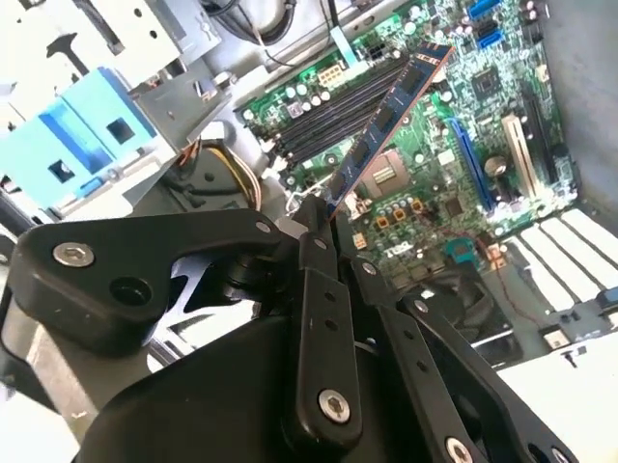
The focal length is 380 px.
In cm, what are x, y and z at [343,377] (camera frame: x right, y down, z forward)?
(0.6, 2.6, 6.8)

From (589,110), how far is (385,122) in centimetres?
25.2

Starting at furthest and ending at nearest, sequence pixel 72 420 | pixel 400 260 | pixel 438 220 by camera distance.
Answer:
pixel 400 260 > pixel 438 220 > pixel 72 420

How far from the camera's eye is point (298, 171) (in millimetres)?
365

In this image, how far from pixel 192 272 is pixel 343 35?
0.858 feet

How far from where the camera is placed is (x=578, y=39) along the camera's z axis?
265mm

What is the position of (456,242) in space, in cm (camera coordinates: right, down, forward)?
(15.5, 1.2, 40.0)

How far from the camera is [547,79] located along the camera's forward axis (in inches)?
12.52

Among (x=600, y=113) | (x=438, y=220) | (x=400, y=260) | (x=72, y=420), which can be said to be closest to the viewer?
(x=72, y=420)

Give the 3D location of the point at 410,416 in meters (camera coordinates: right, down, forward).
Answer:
(0.018, 0.033, 0.068)

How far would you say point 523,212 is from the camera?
15.18 inches

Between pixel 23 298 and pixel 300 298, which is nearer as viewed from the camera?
pixel 23 298

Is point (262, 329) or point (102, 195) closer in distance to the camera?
point (262, 329)

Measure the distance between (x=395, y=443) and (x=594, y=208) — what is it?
1.300 ft

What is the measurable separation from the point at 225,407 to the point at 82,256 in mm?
38

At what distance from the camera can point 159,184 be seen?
0.37 meters

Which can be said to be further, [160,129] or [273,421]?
[160,129]

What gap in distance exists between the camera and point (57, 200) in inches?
8.27

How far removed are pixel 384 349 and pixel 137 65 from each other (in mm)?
175

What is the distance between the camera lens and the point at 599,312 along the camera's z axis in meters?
0.28

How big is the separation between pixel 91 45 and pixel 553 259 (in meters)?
0.39

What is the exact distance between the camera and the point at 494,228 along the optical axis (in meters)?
0.40

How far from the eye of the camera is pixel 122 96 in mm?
183
